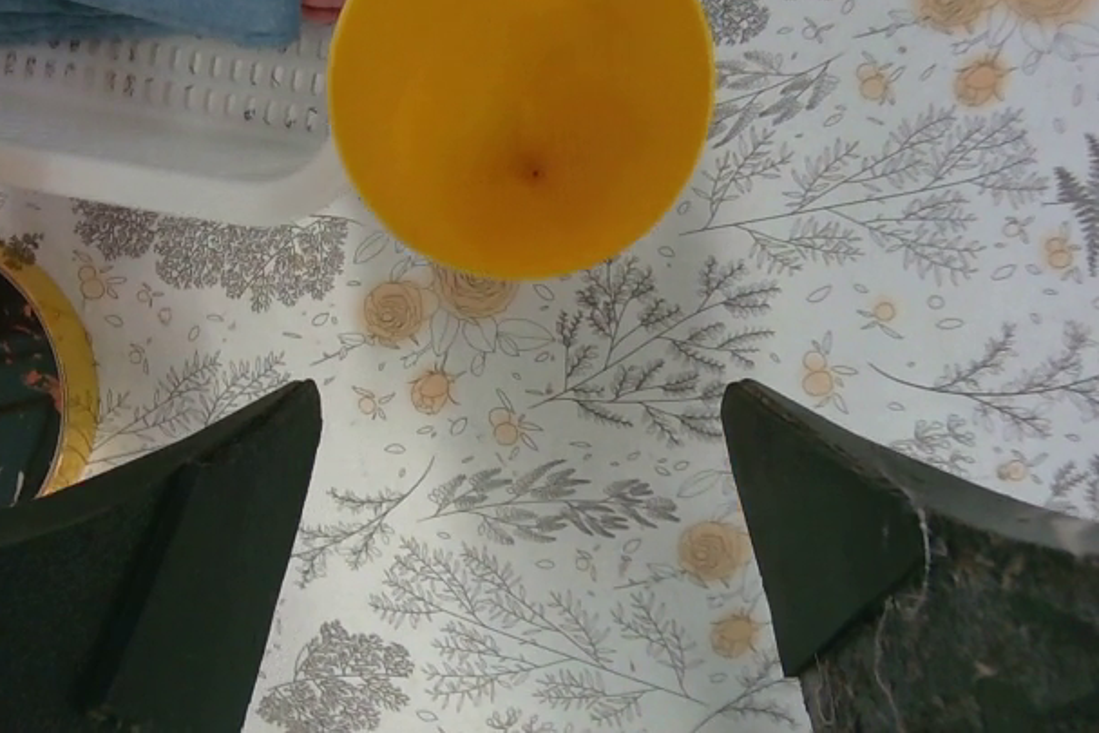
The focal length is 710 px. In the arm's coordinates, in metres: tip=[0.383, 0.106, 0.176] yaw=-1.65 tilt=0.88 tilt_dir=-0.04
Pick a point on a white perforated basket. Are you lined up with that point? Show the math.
White perforated basket: pixel (180, 125)
Spot straight below the gripper: (547, 352)
Offset right in the picture: about -0.166 m
Offset up in the picture: about 0.103 m
Picture right, in the arm's axes = (cos(yaw), sin(yaw)) = (cos(-1.65), sin(-1.65)) = (-0.079, -0.997)
Picture up, in the arm's axes = (-sin(yaw), cos(yaw)) = (0.997, -0.079)
Move = offset right * picture right + offset up * picture up = -0.166 * (-0.079, -0.997) + 0.103 * (0.997, -0.079) = (0.116, 0.157) m
Target = tip + move = (0.383, 0.106) + (0.116, 0.157) = (0.499, 0.263) m
Distance to move = sqrt(0.116^2 + 0.157^2) = 0.195 m
Lined up (within 0.02 m)? 0.195 >= 0.02, so no
